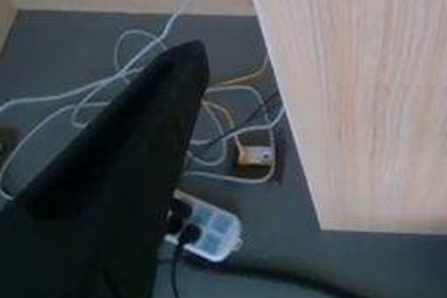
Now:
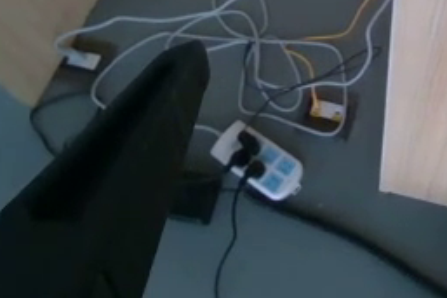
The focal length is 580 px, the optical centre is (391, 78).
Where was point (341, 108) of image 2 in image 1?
[270, 151]
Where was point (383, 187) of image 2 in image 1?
[324, 226]
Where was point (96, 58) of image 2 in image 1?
out of view
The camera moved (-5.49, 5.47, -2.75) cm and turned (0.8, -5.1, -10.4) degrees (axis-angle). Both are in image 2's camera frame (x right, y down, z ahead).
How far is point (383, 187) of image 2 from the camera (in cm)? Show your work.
Same point in image 1: (324, 226)
Lens distortion: small
With the camera's turn undone = (324, 226) rotated by (-0.8, 5.1, 10.4) degrees = (349, 224)
Parallax in y = 224 - 187 = 37 px
Pixels from centre = 224 - 78 = 146 px
Depth = (focal length · move down - pixels from centre · move ahead) / parallax = (580 · 5.47 - 146 · (-2.75)) / 37 = (3172.6 - (-401.5)) / 37 = 3574.1 / 37 = 96.6 cm
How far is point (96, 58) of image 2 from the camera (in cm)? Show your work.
Same point in image 1: out of view, so can't triangulate
Estimated depth ≈ 109.4 cm
